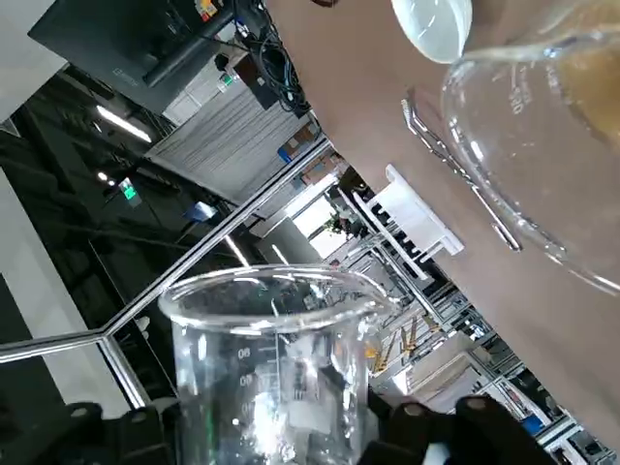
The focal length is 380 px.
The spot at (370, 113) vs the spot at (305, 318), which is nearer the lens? The spot at (305, 318)
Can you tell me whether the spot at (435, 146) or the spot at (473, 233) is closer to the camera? The spot at (435, 146)
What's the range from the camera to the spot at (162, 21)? 0.963 meters
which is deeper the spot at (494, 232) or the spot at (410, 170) The spot at (410, 170)
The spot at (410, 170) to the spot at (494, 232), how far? 0.201 meters
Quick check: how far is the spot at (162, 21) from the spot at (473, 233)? 0.924 meters
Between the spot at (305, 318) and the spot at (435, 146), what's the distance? 0.404 meters
